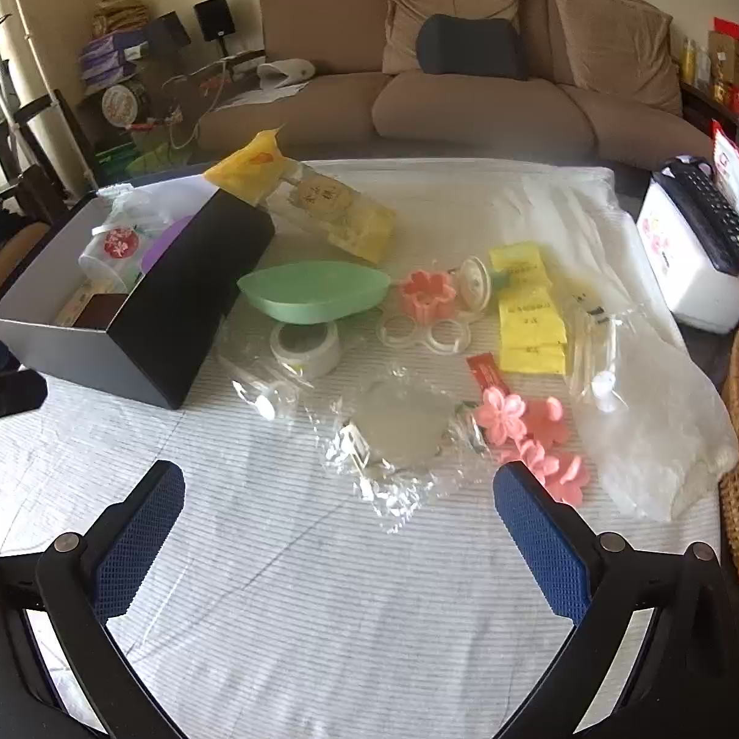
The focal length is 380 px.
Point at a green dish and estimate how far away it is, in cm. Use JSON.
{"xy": [314, 291], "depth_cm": 30.4}
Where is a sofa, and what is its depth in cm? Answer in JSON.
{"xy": [470, 87], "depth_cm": 84.4}
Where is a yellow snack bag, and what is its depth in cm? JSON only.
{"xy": [330, 203], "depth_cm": 39.0}
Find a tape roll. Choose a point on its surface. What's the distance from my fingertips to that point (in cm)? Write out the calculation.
Where the fingertips would meet: pixel (342, 455), depth ≈ 12.9 cm
Tape roll: pixel (305, 343), depth ≈ 31.7 cm
Ahead = object depth - fingertip depth = 31.7 - 12.9 = 18.8 cm
Right of the fingertips ≈ -2.9 cm
Down from the fingertips ≈ -4.4 cm
Total distance = √(ahead² + right² + down²) = √(18.8² + (-2.9)² + (-4.4)²) = 19.5 cm
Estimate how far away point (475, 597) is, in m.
0.20
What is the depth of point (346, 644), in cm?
19.1
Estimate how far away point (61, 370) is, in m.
0.35
